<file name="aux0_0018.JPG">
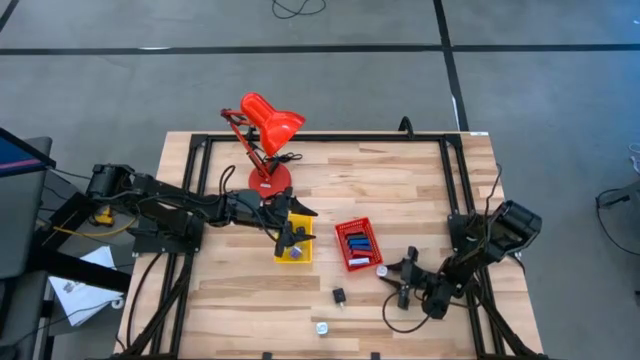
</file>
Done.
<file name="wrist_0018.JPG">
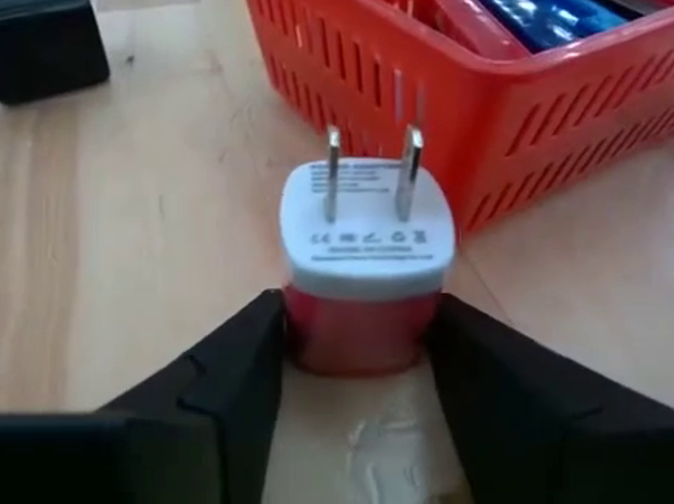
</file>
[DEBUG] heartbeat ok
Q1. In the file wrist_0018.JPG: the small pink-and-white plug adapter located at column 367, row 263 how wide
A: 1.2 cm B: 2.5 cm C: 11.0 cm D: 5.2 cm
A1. B: 2.5 cm

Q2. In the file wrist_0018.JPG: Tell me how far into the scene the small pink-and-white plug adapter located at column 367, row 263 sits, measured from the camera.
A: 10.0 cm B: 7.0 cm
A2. B: 7.0 cm

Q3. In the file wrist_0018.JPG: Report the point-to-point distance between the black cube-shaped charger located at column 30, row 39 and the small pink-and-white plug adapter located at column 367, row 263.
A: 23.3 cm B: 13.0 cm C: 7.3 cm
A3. B: 13.0 cm

